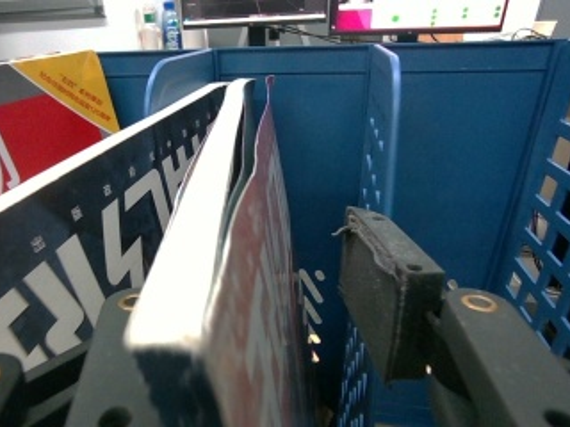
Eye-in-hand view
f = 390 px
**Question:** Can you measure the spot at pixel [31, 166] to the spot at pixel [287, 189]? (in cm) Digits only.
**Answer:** 13.3

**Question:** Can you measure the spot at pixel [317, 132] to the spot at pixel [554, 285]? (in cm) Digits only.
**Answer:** 13.4

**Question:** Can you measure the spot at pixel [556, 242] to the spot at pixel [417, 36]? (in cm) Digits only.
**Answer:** 156.7

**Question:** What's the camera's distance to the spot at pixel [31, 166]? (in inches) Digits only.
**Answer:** 6.5

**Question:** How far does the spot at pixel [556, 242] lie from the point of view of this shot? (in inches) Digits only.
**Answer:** 7.3

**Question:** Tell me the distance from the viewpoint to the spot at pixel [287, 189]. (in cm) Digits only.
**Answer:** 22.9

